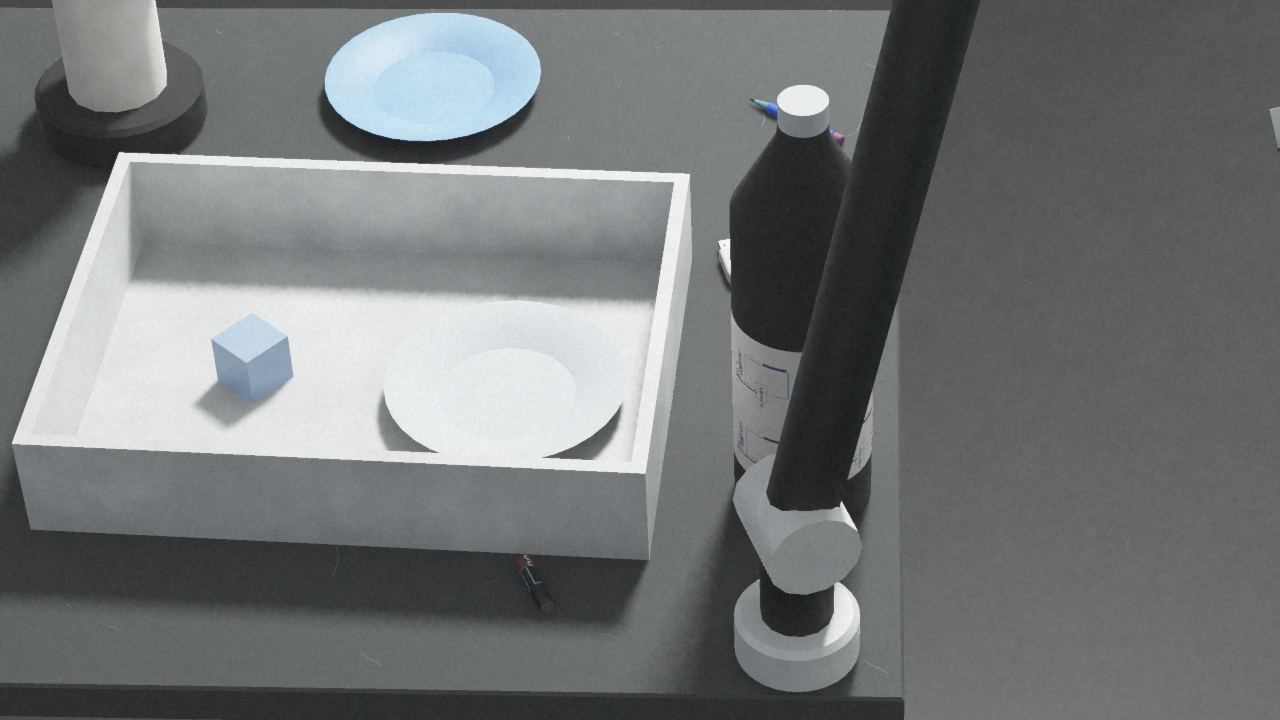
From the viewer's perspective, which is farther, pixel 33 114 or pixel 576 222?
pixel 33 114

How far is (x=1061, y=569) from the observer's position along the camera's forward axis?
3010 mm

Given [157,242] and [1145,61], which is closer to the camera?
[157,242]

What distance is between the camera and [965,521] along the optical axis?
10.050 feet

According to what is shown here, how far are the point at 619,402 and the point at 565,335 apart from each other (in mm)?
83

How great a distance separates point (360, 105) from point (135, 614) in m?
0.52

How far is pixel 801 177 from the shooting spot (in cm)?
185.9

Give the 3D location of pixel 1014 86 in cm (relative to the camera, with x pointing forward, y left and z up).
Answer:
(358.6, -42.1, 30.8)

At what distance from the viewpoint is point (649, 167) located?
7.594ft

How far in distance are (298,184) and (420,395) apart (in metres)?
0.20

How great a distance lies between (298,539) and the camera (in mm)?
2031

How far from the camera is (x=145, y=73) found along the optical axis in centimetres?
232.0

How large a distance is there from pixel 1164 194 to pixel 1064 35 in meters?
0.31

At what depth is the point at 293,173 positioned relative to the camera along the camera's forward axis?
2.21 meters

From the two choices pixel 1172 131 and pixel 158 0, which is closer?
pixel 1172 131

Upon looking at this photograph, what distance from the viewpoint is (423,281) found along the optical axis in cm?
222.1

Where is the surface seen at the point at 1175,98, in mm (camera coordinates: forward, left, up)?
(3560, -598, 292)
